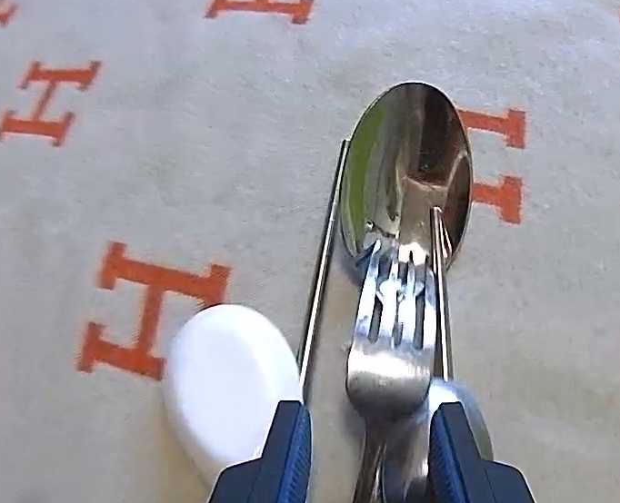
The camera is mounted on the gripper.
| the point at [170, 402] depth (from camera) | 14.9 cm. |
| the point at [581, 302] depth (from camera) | 15.1 cm. |
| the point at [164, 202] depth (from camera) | 18.8 cm. |
